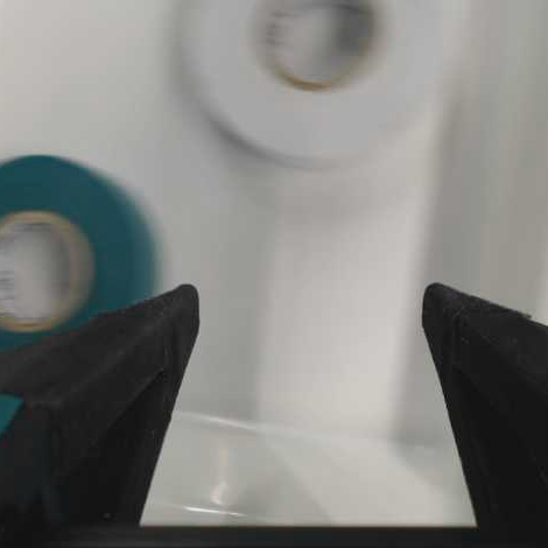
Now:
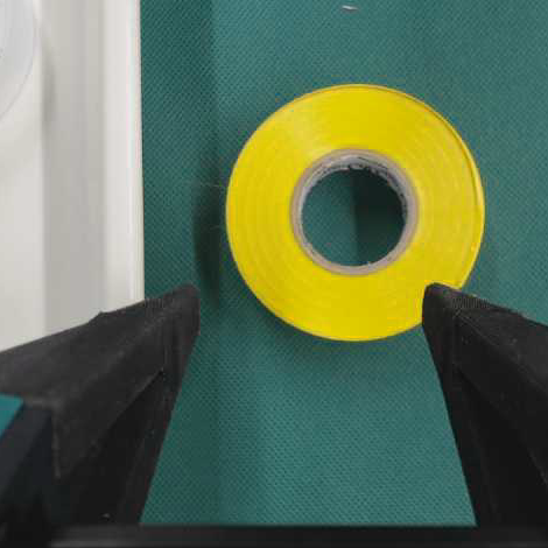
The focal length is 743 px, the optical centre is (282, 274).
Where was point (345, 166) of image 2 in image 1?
out of view
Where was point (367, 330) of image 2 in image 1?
out of view
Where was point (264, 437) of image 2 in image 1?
out of view
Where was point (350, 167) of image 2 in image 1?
out of view
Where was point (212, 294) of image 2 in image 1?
out of view
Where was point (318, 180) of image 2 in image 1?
out of view
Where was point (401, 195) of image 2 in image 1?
out of view
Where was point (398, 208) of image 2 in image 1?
out of view
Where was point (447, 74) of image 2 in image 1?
out of view
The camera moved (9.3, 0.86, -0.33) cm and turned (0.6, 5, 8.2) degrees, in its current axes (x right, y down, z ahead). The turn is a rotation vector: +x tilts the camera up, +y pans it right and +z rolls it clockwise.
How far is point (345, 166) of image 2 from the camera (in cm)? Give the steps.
In image 1: out of view, so can't triangulate
Depth by eye ≈ 22.5 cm
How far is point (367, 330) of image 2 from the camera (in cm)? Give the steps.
In image 1: out of view, so can't triangulate
Depth by eye ≈ 20.8 cm
